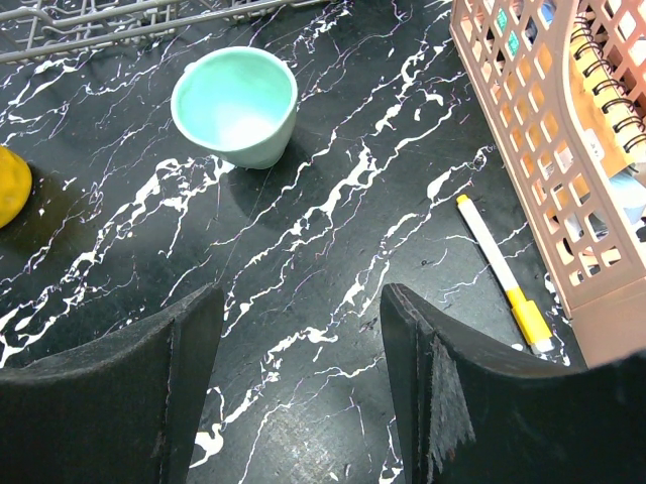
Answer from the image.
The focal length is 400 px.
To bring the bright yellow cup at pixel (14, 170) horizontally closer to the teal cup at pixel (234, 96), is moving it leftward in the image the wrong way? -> yes
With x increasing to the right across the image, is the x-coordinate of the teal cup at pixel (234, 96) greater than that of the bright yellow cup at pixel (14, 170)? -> yes
